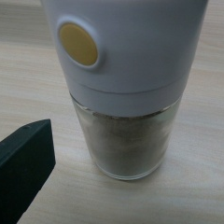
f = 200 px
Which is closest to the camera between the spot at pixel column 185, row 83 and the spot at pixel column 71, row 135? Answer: The spot at pixel column 185, row 83
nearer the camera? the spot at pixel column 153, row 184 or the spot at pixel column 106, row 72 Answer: The spot at pixel column 106, row 72
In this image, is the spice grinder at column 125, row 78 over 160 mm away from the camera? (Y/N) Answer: N
